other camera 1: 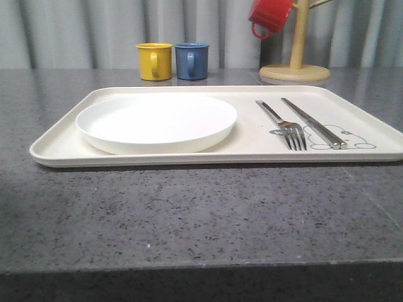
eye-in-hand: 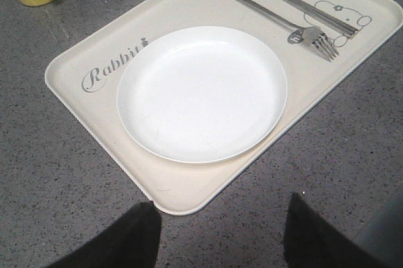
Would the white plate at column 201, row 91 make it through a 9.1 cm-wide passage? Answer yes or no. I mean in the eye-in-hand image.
No

